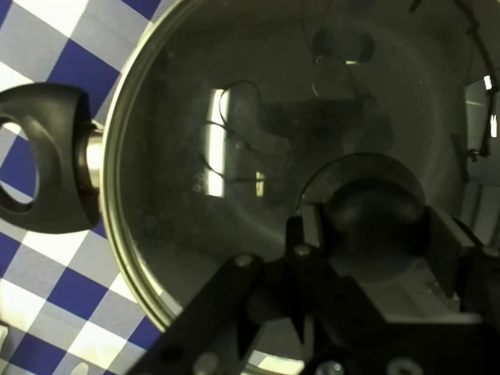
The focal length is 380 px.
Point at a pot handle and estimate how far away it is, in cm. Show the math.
Pixel: (62, 157)
Endpoints: (34, 83), (34, 232)
Size in the image = 232 − 83 = 149 px
Physical size ≈ 7.9 cm
Distance from the camera = focal length × physical size ÷ size in the image = 380 × 7.9 ÷ 149 = 20.1 cm
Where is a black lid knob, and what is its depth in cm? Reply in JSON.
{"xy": [372, 224], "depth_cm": 14.9}
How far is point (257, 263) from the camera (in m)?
0.118
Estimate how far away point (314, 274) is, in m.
0.112
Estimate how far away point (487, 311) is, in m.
0.093
